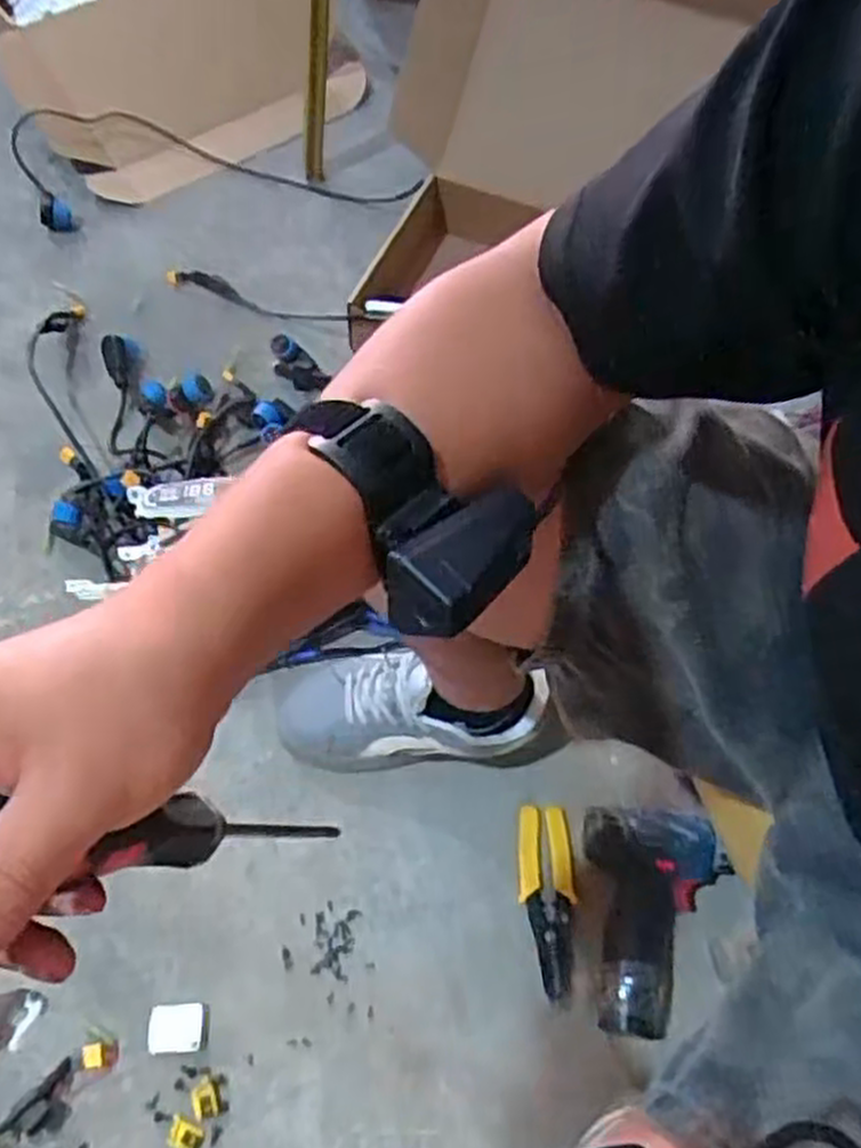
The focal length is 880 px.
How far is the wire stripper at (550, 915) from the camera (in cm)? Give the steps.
Opposite edges: (545, 806), (552, 1004)
True size: about 17.8 cm
Size in pixels = sqrt((552 - 545)^2 + (1004 - 806)^2) = 198 px
Distance from the camera = focal length * true size / size in pixels = 880 * 17.8 / 198 = 79.1 cm
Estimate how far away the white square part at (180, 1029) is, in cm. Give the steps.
Opposite edges: (147, 1029), (207, 1029)
True size: about 5.0 cm
Size in pixels = 207 - 147 = 60 px
Distance from the camera = focal length * true size / size in pixels = 880 * 5.0 / 60 = 73.3 cm
